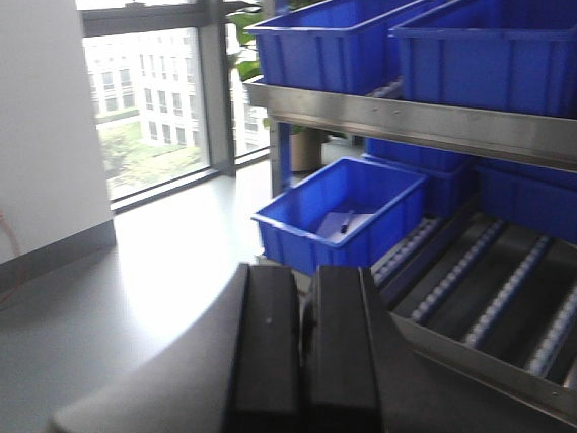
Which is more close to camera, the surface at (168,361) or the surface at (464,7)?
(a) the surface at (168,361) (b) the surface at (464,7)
(a)
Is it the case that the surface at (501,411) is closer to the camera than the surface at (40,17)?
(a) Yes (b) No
(a)
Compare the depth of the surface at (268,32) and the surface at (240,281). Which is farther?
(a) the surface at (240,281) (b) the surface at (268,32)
(b)
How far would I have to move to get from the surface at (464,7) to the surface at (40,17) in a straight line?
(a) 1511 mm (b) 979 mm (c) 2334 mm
(a)
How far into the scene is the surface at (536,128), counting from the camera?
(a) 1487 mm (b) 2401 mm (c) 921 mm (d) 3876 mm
(c)
